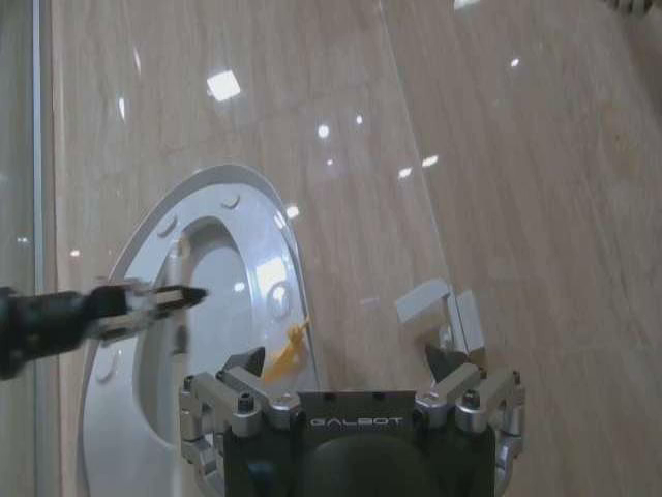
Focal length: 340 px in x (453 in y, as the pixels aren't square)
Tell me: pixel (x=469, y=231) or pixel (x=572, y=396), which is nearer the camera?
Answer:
Looks like pixel (x=572, y=396).
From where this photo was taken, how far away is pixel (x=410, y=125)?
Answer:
85.8 cm, roughly.
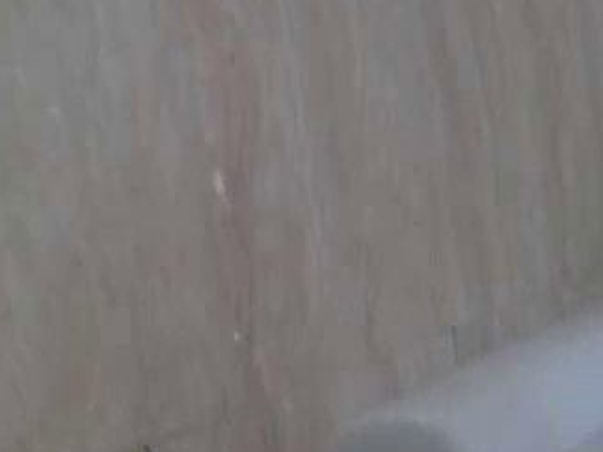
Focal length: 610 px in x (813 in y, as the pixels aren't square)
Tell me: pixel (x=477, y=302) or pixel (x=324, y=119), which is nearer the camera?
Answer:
Looks like pixel (x=324, y=119).
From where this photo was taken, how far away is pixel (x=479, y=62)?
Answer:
56.8 cm, roughly.
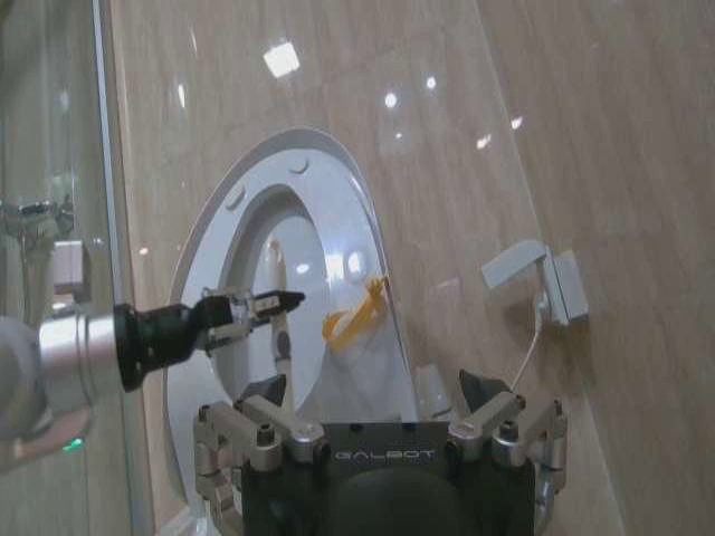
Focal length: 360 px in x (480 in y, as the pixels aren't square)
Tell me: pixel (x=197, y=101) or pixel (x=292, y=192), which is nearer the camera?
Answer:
Looks like pixel (x=292, y=192).
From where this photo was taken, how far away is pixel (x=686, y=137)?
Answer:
28.8 cm, roughly.
